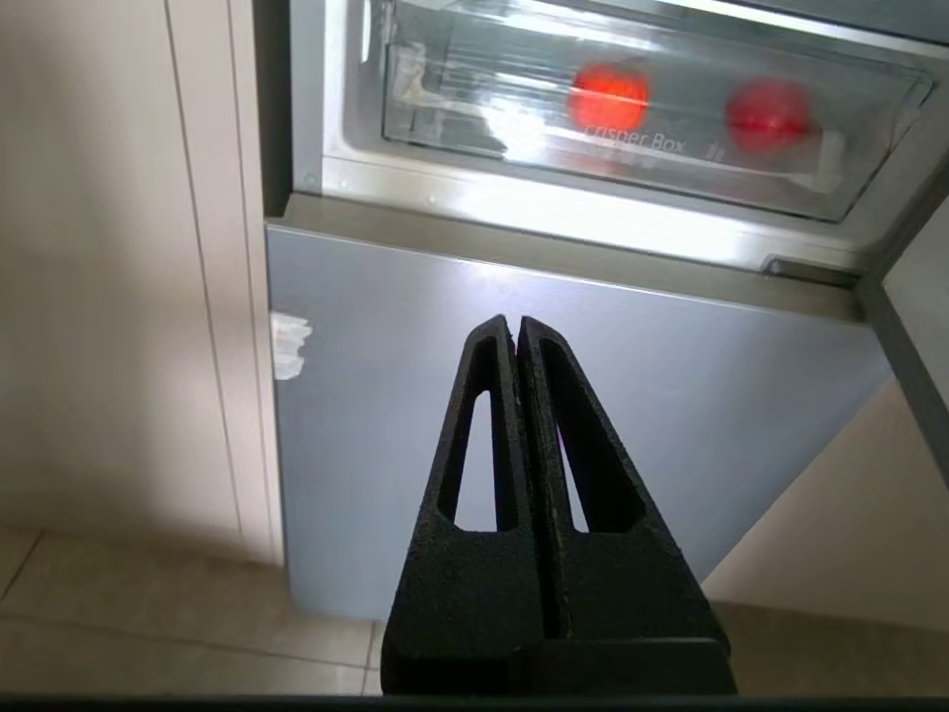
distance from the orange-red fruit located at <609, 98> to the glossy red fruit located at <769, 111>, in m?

Around 0.142m.

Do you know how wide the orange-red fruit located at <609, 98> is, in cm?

6.8cm wide.

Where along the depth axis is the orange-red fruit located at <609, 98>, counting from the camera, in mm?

Close to 570mm.

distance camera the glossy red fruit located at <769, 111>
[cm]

The depth is 56.7cm.

